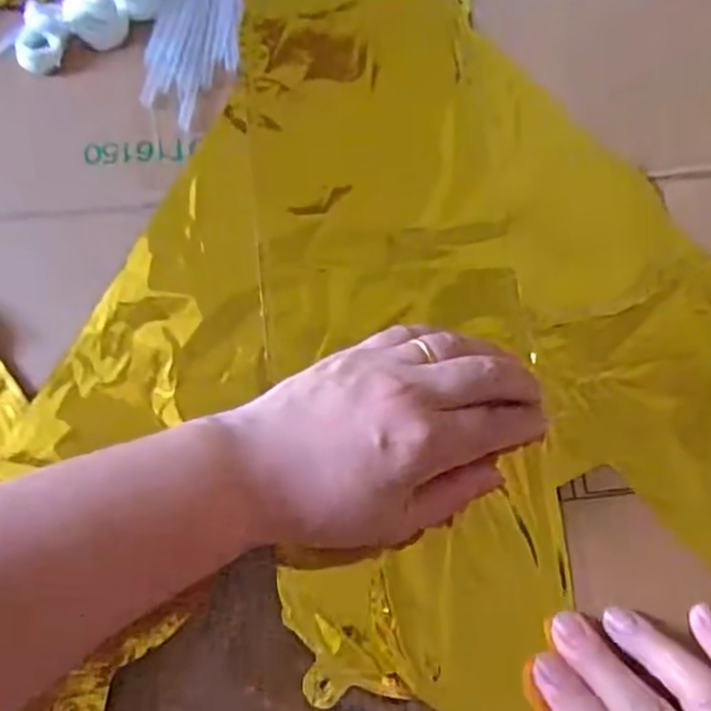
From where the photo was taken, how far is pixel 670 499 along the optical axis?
317 millimetres

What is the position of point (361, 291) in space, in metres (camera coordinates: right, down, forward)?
(0.003, -0.030, 0.348)

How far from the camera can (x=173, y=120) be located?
386 mm

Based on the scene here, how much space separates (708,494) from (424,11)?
0.978 ft

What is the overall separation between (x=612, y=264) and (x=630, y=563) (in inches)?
5.71

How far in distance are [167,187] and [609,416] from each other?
0.811 ft

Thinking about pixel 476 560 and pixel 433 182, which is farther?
pixel 433 182

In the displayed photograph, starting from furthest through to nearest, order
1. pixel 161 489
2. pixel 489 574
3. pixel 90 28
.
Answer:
pixel 90 28, pixel 489 574, pixel 161 489

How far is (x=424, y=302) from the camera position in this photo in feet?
1.15

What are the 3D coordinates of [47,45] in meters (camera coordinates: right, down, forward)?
(-0.164, -0.163, 0.393)

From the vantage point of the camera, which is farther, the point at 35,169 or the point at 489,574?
the point at 35,169

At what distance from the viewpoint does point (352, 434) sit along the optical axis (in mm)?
270

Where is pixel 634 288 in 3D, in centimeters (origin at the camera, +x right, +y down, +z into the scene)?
(13.7, -3.2, 35.6)

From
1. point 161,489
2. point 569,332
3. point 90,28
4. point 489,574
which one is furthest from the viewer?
point 90,28

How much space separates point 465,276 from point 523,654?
0.587ft

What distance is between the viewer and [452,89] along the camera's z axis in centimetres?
39.7

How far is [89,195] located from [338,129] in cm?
13.2

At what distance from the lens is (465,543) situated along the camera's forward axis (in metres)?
0.31

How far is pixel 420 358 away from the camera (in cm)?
29.6

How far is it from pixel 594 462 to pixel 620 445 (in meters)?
0.01

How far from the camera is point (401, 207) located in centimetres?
36.8

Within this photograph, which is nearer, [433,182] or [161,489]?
[161,489]

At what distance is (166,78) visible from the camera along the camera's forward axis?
0.39m
